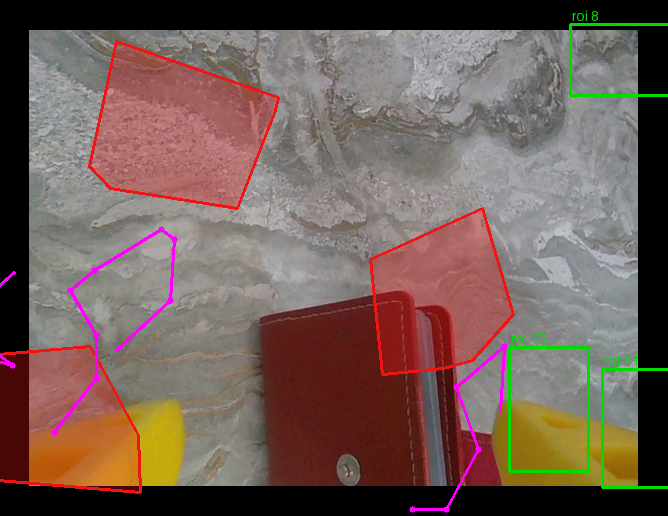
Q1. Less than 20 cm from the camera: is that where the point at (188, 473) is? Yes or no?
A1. Yes.

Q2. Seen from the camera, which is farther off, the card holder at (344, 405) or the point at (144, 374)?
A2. Of the card holder at (344, 405) and the point at (144, 374), the one with the larger depth is the point at (144, 374).

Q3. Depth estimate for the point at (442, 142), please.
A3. The point at (442, 142) appears at a camera distance of 24.7 cm.

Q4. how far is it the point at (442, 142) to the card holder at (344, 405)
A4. The distance of the point at (442, 142) from the card holder at (344, 405) is about 17.4 cm.

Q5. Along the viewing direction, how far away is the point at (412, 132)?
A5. The range from the camera to the point at (412, 132) is 23.8 cm.

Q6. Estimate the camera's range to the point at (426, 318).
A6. The distance from the camera to the point at (426, 318) is 13.8 cm.

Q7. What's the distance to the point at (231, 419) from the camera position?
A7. The camera is separated from the point at (231, 419) by 16.2 cm.

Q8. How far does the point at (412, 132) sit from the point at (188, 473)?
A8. Between the point at (188, 473) and the point at (412, 132), the distance is 20.1 cm.

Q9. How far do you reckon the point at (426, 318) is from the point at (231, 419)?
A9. The vector from the point at (426, 318) to the point at (231, 419) has a length of 8.7 cm.

